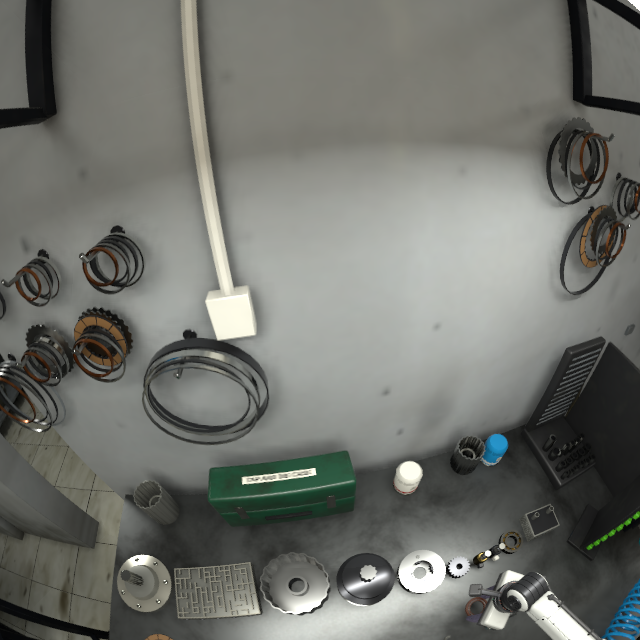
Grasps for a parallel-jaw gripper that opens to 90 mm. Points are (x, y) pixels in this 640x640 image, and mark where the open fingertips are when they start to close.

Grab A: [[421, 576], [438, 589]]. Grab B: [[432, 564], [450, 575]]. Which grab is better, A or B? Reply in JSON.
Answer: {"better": "A", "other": "finger_hits_object"}

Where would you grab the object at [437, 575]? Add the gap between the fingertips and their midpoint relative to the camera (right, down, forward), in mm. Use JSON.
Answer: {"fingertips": [[403, 555], [417, 570]], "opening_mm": 57, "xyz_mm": [232, 626, 625]}

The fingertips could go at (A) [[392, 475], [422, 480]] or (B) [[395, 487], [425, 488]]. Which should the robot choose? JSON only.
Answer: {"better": "A", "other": "slips"}

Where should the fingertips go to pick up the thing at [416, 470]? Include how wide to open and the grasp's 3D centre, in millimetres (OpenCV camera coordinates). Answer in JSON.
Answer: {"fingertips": [[393, 472], [422, 480]], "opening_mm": 90, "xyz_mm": [249, 444, 797]}

